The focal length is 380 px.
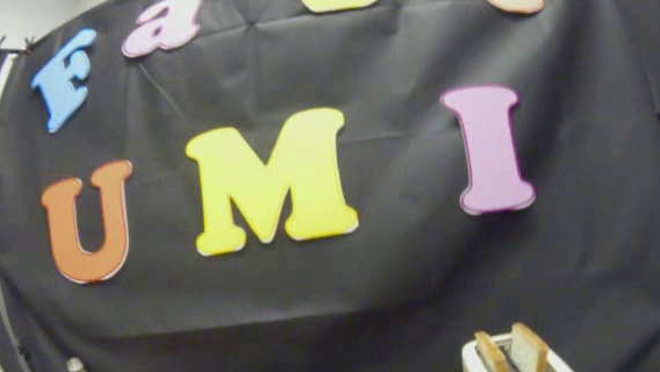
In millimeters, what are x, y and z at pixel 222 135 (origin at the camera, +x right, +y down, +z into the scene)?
(-239, -138, 814)

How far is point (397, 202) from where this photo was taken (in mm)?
734

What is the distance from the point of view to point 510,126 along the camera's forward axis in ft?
2.366

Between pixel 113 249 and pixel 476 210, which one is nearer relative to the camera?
pixel 476 210

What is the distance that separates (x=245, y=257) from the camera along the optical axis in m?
0.764

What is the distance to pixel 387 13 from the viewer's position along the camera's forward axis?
0.819m

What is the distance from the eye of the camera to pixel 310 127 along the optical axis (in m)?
0.796

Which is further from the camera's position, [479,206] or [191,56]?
[191,56]

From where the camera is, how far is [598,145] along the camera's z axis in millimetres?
677

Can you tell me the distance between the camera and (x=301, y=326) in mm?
711

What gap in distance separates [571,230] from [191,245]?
0.816 metres

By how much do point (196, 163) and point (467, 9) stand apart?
2.449 ft

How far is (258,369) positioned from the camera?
71.0cm

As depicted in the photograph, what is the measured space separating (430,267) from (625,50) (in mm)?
829

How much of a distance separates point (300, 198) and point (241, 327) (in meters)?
0.329

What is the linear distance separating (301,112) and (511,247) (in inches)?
21.41

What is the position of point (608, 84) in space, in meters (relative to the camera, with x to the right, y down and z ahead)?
(0.626, -0.338, 0.694)

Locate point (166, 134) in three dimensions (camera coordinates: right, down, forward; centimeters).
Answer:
(-38.5, -16.1, 82.7)

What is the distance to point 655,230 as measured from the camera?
604 millimetres

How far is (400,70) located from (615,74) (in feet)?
1.733
